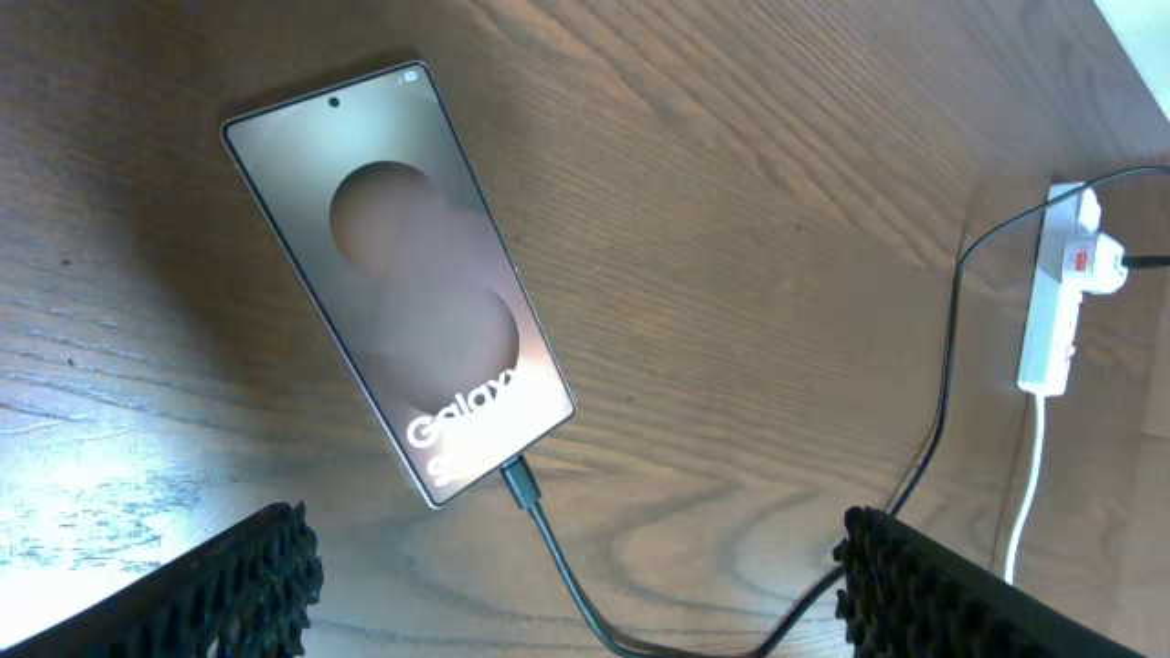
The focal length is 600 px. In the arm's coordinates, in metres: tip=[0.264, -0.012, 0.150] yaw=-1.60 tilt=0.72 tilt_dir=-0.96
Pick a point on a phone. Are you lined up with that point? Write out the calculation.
Phone: at (351, 158)
Going straight down, the gripper lands at: (346, 396)
Error right in the image ≈ 0.000 m
Error up in the image ≈ 0.089 m
Image right, in the arm's axes = (cos(yaw), sin(yaw)) = (cos(-1.60), sin(-1.60)) = (-0.029, -1.000)
Image up, in the arm's axes = (-sin(yaw), cos(yaw)) = (1.000, -0.029)
Move = error right · image right + error up · image up = 0.000 · (-0.029, -1.000) + 0.089 · (1.000, -0.029) = (0.089, -0.003) m
Goal = tip + move = (0.264, -0.012) + (0.089, -0.003) = (0.353, -0.015) m
Distance to move = √(0.089² + (-0.003)²) = 0.089 m
Lined up (within 0.02 m)? 0.089 ≥ 0.02, so no
